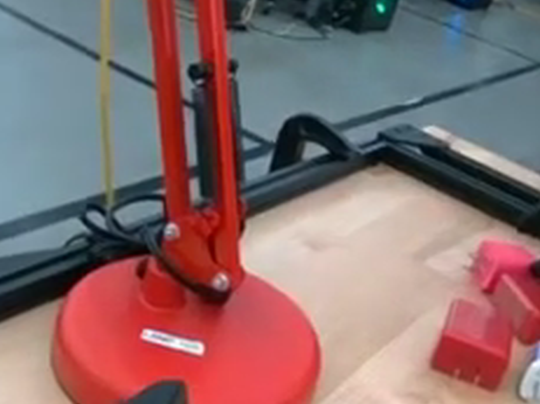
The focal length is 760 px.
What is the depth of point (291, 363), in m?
0.409
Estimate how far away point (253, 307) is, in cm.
44.0
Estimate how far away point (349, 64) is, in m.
4.261
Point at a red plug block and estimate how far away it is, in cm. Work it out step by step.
Location: (475, 344)
Edge pixels: (443, 332), (507, 354)
Size in pixels = √((507 - 443)² + (354 - 332)²) = 68 px
Actual size ≈ 4.2 cm
Distance from the camera = focal length · actual size / size in pixels = 760 · 4.2 / 68 = 46.9 cm
